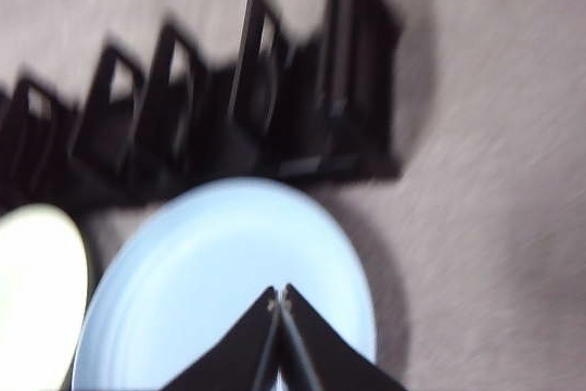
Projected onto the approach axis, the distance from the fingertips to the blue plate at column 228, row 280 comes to 152 millimeters.
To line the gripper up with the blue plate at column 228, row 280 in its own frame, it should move 32 millimeters to the left and 83 millimeters down.
